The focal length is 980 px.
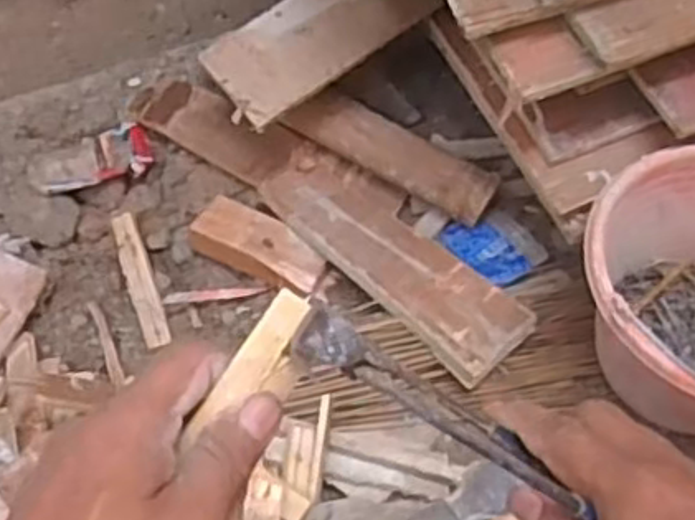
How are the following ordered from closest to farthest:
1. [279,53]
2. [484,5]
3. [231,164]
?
[484,5], [279,53], [231,164]

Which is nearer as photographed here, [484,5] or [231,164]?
[484,5]

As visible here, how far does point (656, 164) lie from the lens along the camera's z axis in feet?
2.796

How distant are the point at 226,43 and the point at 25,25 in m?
0.224

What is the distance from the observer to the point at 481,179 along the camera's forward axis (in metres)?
0.995

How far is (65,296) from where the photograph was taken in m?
1.013

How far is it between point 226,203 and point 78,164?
0.564 feet

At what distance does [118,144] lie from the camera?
1081mm

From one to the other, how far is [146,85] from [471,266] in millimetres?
425

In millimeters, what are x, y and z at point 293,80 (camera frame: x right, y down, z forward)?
(-53, -177, 960)

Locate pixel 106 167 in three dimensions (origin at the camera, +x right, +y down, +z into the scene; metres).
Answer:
(-0.257, -0.099, 1.054)

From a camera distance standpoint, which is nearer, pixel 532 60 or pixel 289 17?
pixel 532 60

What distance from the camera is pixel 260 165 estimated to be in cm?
108.0

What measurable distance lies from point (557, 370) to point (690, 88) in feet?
0.952

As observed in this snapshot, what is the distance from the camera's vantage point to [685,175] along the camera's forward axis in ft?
2.973

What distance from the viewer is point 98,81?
3.689ft

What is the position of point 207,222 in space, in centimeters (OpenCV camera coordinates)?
(-14.4, -3.9, 101.3)

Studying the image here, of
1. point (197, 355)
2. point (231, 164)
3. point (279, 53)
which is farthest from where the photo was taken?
point (231, 164)

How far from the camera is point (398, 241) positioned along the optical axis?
97.9 cm

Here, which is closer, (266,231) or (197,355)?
(197,355)

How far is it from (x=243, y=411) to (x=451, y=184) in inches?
27.03

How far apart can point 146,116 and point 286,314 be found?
79.3cm

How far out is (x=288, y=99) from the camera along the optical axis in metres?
0.954
